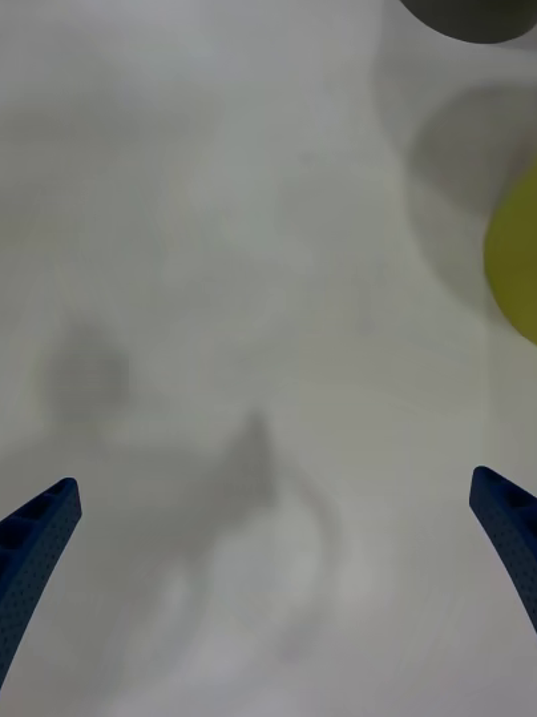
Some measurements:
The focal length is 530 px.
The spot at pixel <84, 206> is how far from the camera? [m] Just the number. 0.364
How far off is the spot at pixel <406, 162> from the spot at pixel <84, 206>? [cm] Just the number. 24.9
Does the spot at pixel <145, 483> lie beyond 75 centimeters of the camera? No
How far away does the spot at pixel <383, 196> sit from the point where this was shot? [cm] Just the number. 40.2
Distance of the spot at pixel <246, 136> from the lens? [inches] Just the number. 15.6
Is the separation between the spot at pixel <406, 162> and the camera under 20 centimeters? No
